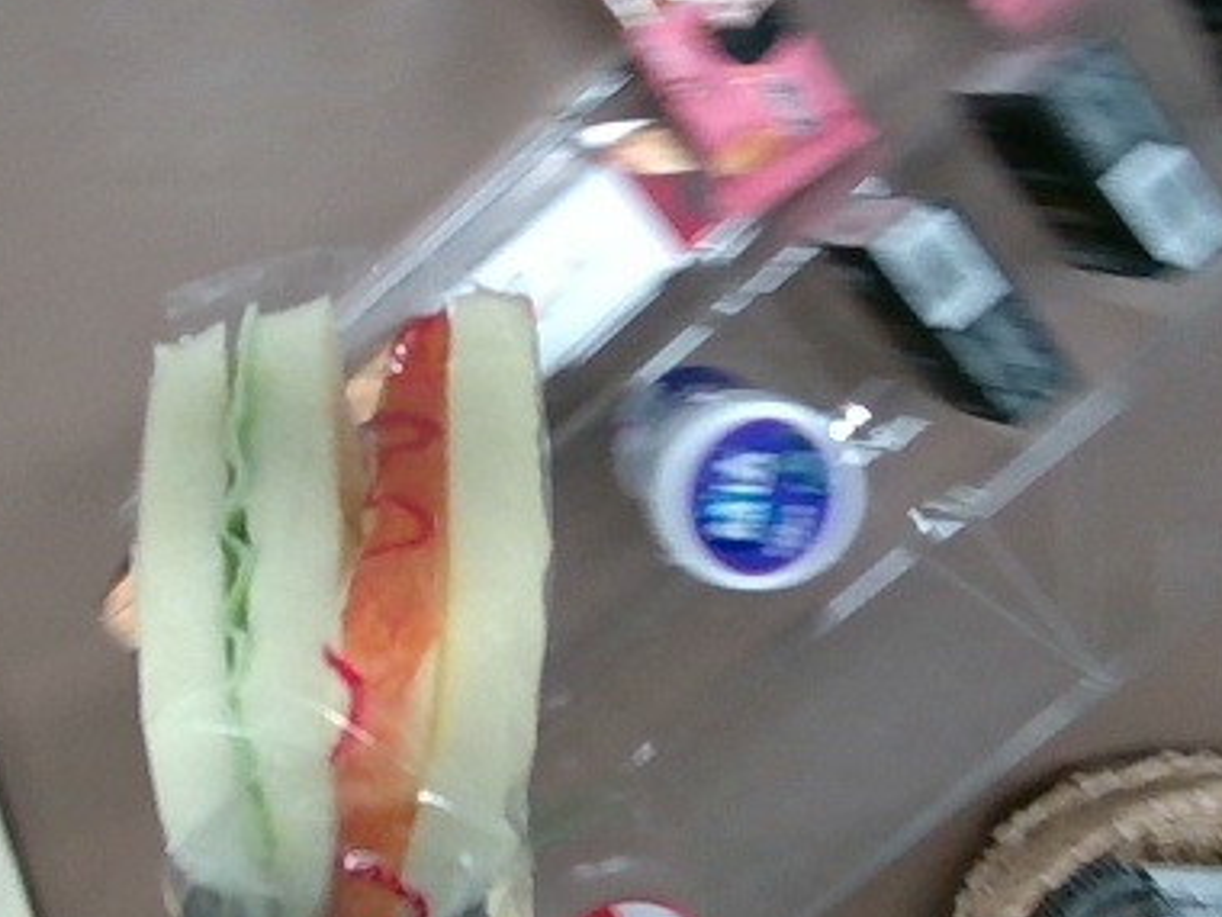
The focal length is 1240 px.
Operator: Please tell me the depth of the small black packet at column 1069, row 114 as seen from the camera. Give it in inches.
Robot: Looks like 13.7 inches.
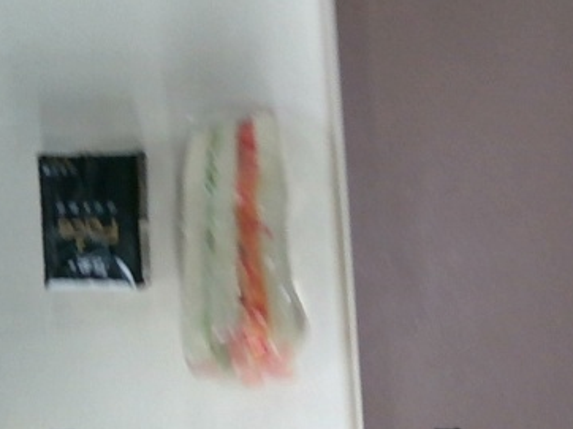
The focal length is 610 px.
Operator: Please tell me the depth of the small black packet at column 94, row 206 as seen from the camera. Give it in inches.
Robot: Looks like 12.6 inches.
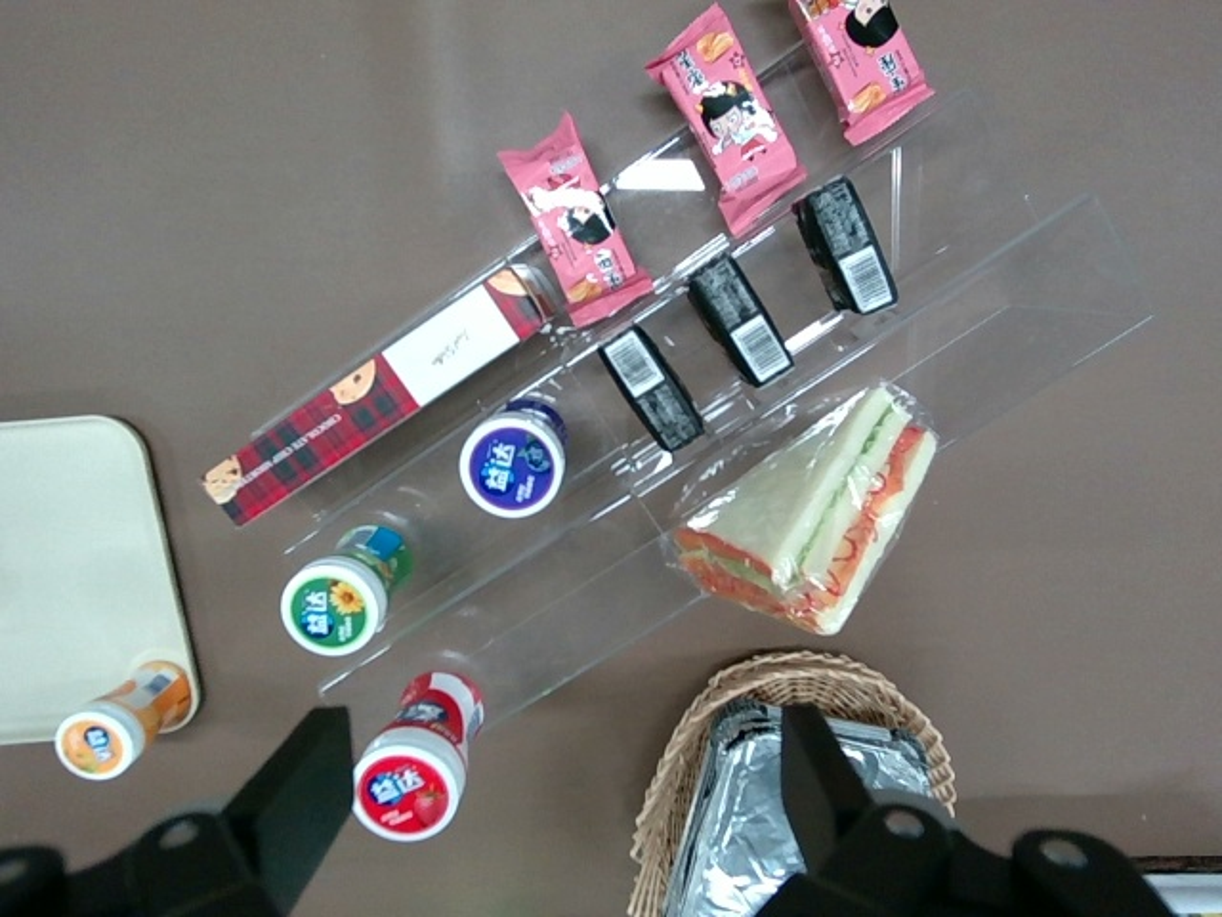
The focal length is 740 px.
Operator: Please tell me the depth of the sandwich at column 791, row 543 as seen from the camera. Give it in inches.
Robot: Looks like 12.5 inches.
